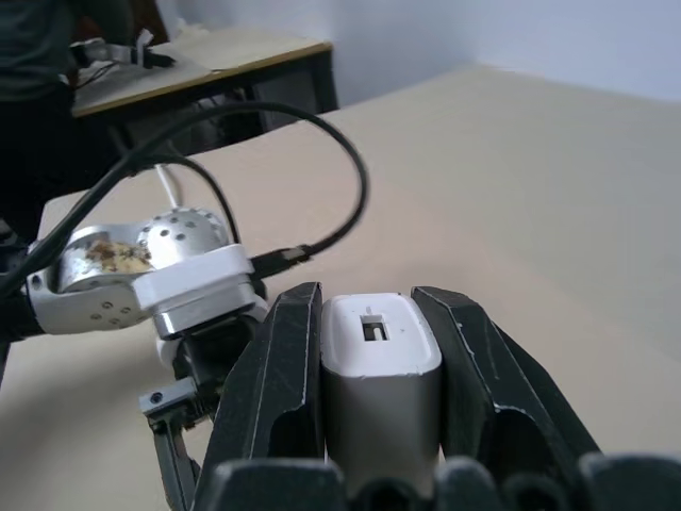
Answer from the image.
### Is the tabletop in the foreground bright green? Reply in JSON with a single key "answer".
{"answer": "no"}

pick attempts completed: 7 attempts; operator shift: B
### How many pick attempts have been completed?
7 pick attempts have been completed.

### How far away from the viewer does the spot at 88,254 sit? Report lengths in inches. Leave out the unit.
9.6

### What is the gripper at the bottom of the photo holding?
A white and grey block-shaped device with a small port

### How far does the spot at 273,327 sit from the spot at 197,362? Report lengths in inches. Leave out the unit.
5.7

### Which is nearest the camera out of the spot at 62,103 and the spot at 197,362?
spot at 197,362

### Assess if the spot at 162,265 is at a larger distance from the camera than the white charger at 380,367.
yes

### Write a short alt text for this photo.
A robot gripper works above a beige table, with a second robot arm and black cables to the left.

